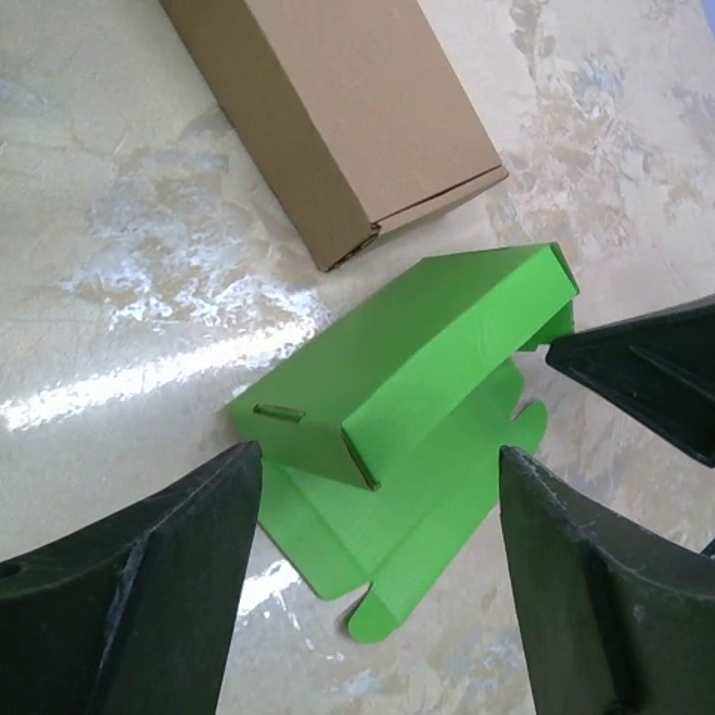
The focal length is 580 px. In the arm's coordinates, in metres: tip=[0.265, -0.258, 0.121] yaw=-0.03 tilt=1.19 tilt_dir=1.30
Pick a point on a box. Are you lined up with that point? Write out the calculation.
Box: at (346, 103)
Spot straight below the gripper: (249, 484)
Gap right in the image ≈ 0.010 m
Gap up in the image ≈ 0.150 m
Image right, in the arm's axes = (cos(yaw), sin(yaw)) = (cos(-0.03), sin(-0.03)) = (1.000, -0.030)
Image up, in the arm's axes = (-sin(yaw), cos(yaw)) = (0.030, 1.000)
Move = gap right * image right + gap up * image up = 0.010 * (1.000, -0.030) + 0.150 * (0.030, 1.000) = (0.014, 0.150) m
Goal = tip + move = (0.265, -0.258) + (0.014, 0.150) = (0.279, -0.108) m
Length of the move = sqrt(0.014^2 + 0.150^2) = 0.151 m
Lined up (within 0.02 m)? 0.151 >= 0.02, so no
